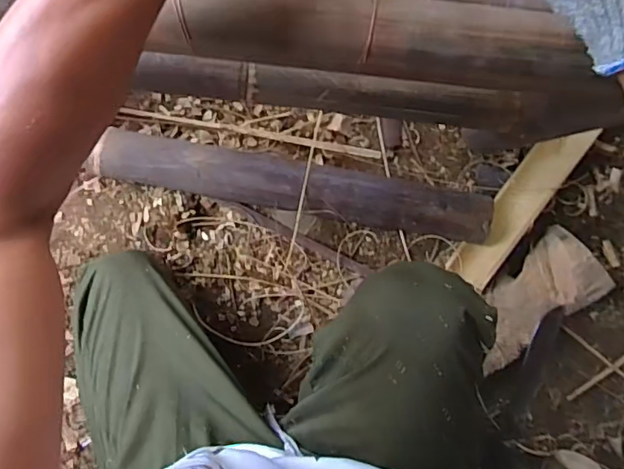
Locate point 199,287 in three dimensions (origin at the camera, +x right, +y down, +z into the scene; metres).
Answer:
(-0.166, 0.078, 0.784)

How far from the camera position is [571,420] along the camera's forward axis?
79.8 cm

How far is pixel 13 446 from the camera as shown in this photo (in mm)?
219

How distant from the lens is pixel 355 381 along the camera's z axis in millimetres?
462

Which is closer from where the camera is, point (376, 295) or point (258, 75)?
point (376, 295)

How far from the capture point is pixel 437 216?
2.412 ft

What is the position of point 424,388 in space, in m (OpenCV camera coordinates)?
(0.089, 0.121, 0.419)

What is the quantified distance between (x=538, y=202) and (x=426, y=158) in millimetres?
165

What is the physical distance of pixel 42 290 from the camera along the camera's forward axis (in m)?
0.261

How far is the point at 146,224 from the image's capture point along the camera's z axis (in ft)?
2.515

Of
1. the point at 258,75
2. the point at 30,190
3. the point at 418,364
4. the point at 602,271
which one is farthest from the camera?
the point at 602,271

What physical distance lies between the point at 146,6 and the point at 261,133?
0.458m

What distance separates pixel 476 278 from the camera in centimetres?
74.8

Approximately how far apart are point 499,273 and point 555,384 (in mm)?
196

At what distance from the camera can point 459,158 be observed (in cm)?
77.4

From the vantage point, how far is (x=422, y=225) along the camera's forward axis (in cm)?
74.3

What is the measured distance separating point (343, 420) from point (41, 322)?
29.8 cm

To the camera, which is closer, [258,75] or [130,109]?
[258,75]

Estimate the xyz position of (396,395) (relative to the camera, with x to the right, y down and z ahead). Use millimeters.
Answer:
(68, 130, 429)

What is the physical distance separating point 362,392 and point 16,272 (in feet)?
0.980

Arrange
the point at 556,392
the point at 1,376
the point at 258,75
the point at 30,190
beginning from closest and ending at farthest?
1. the point at 1,376
2. the point at 30,190
3. the point at 258,75
4. the point at 556,392

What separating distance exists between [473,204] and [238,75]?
1.218 feet

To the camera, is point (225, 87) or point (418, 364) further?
point (225, 87)
